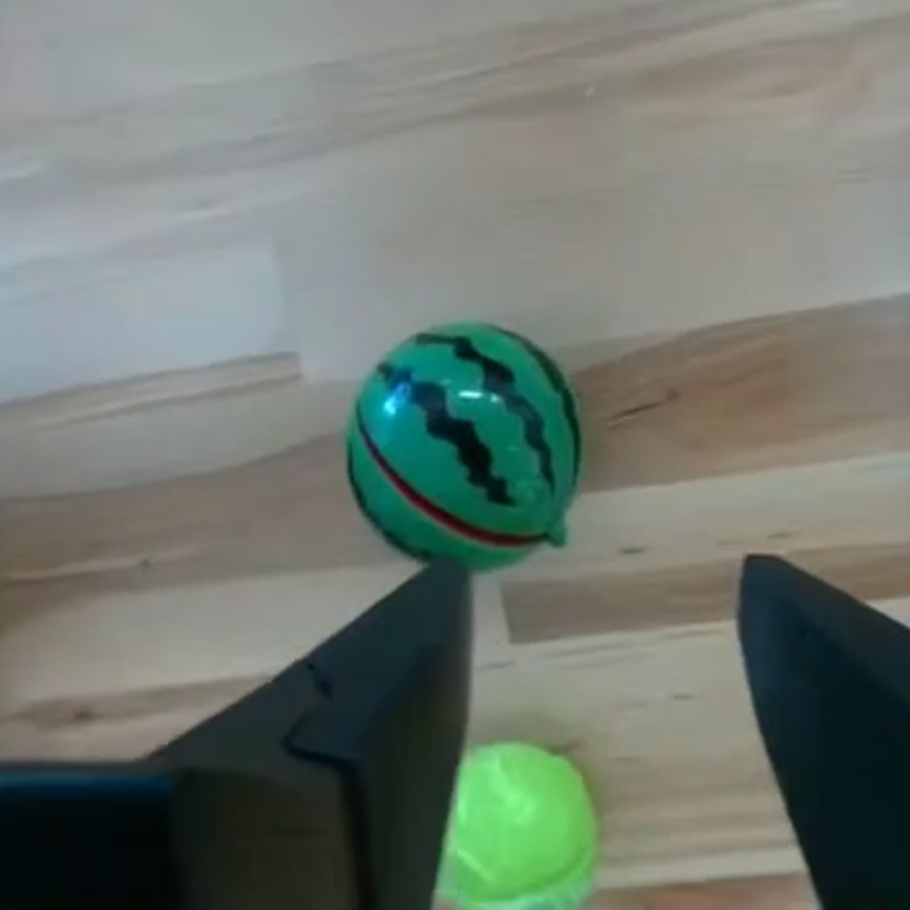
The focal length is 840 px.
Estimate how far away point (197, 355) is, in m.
0.25
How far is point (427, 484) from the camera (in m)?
0.20
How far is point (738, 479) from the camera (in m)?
0.25
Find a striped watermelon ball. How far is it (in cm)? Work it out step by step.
Location: (464, 445)
Edges: (345, 447), (580, 447)
Size in the image = 580 - 345 = 235 px
True size ≈ 6.0 cm
Depth = focal length × true size / size in the image = 840 × 6.0 / 235 = 21.4 cm
